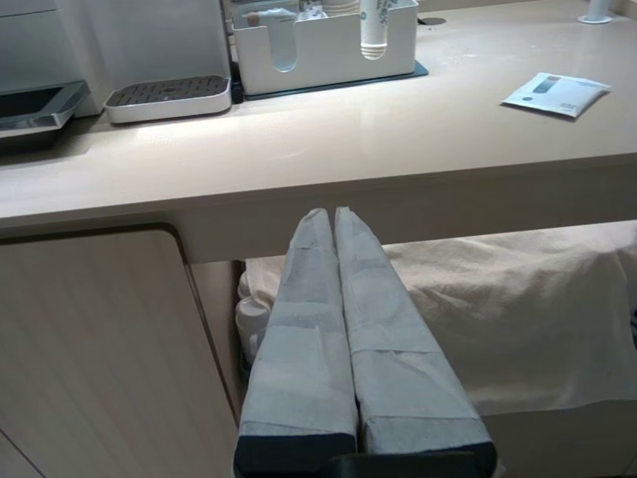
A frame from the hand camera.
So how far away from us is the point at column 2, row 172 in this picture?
615 mm

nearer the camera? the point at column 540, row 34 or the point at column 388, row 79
the point at column 388, row 79

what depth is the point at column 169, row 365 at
701 mm

